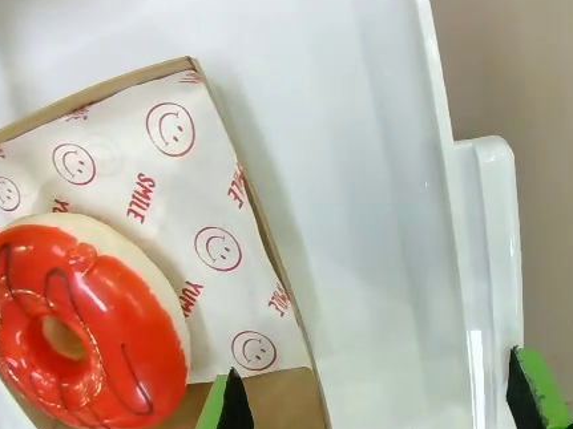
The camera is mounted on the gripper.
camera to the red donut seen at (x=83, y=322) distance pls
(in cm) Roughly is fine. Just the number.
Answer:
14
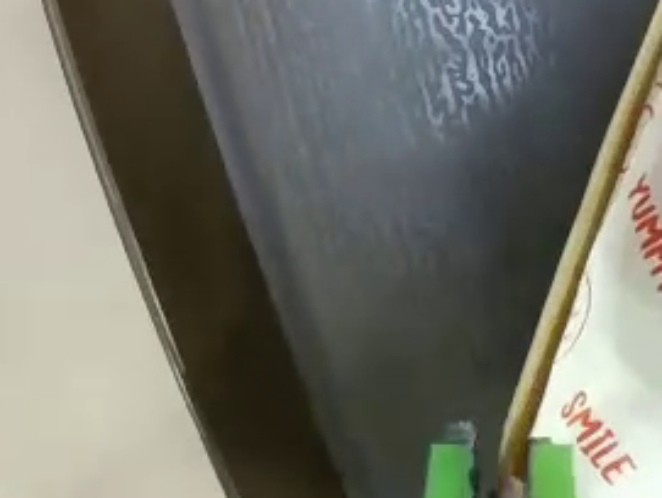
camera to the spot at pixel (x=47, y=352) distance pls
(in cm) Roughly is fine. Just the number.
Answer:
49
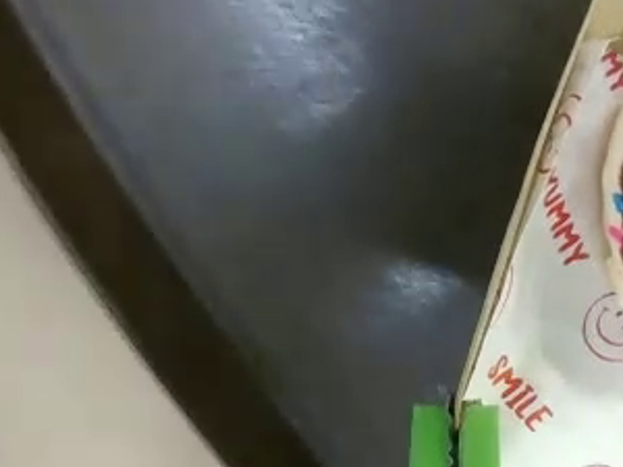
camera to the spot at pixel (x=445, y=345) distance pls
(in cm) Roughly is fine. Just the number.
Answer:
47
